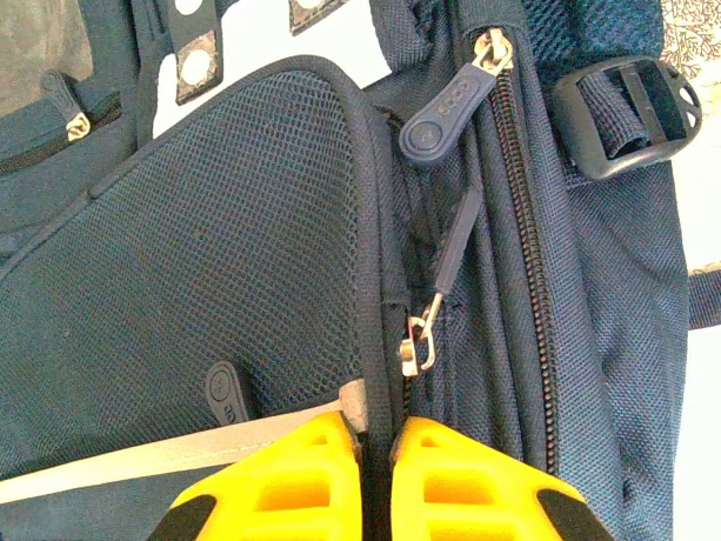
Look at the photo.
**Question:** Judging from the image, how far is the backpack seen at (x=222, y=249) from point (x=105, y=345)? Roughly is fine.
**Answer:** 58 millimeters

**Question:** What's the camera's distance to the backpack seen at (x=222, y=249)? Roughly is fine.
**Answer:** 122 millimeters

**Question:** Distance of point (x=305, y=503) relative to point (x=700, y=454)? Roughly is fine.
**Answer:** 214 millimeters

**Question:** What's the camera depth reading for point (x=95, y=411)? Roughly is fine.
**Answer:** 144 millimeters

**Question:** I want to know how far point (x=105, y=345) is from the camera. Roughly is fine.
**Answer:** 145 millimeters

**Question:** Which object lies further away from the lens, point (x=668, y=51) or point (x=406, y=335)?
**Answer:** point (x=668, y=51)

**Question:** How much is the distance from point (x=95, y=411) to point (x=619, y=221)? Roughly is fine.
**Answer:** 166 millimeters

